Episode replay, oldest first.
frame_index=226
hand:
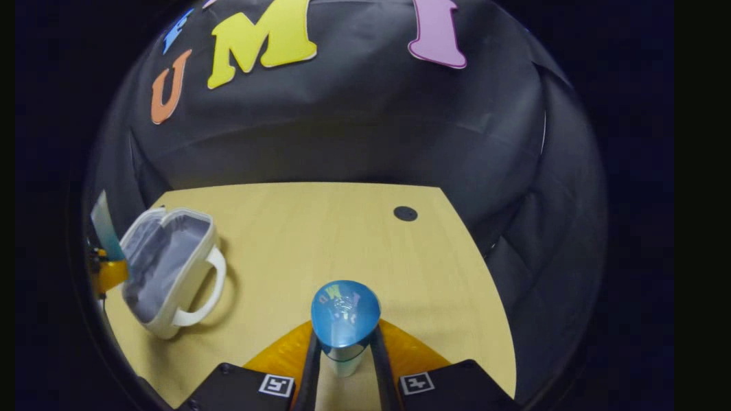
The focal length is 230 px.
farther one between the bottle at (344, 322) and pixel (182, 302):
Pixel (182, 302).
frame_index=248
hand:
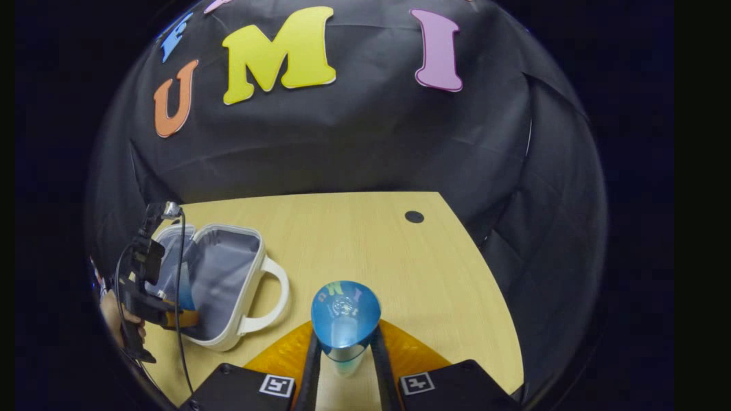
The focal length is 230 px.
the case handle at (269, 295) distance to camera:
374 mm.
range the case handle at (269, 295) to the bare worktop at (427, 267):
340 mm.
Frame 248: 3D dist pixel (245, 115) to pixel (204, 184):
326 mm.
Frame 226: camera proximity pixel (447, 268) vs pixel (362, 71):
Pixel (447, 268).
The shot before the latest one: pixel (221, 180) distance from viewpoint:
651 mm.
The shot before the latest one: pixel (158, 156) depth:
503 mm.
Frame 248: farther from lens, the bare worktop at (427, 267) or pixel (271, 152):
Pixel (271, 152).
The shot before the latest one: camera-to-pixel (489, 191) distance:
708 mm.
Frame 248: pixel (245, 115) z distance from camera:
557 mm.
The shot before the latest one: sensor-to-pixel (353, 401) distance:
160 mm.
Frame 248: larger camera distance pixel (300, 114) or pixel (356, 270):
Pixel (300, 114).
